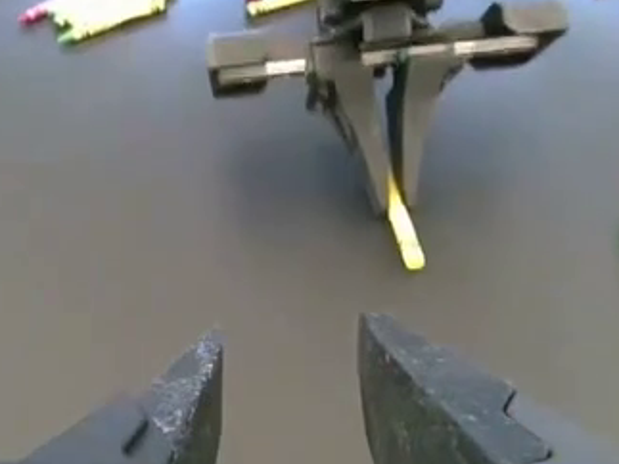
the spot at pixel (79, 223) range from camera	33.7 centimeters
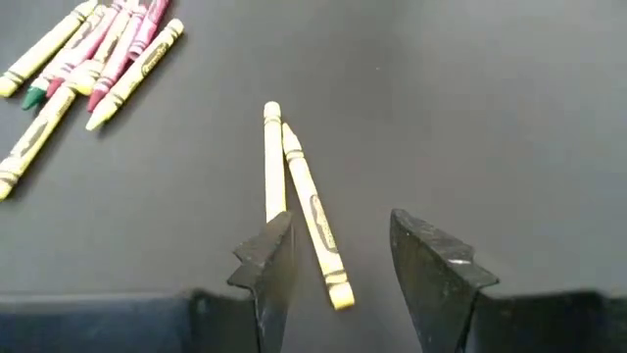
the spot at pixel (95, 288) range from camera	13.1 centimeters
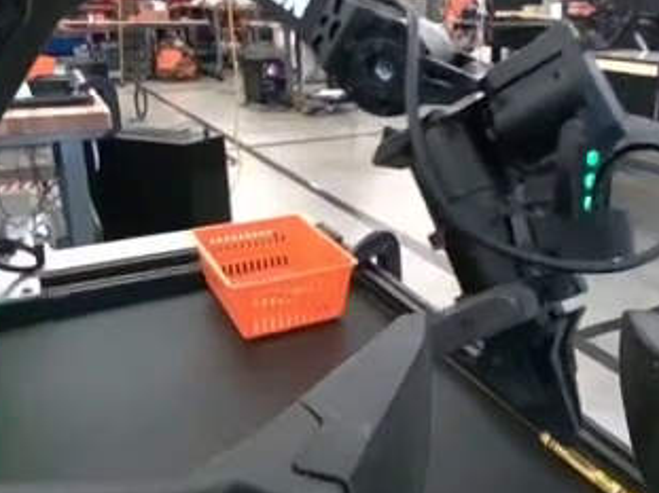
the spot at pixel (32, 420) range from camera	51.0 centimeters
